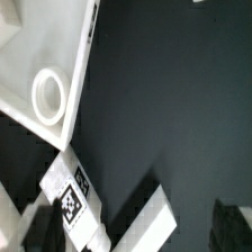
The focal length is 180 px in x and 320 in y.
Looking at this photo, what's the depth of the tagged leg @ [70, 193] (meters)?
0.195m
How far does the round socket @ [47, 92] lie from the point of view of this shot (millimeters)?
201mm
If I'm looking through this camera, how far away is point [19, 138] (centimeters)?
21.4cm
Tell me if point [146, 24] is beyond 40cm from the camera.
nope
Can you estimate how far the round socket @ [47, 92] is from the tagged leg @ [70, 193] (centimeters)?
6.9cm
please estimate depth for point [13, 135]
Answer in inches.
8.4in
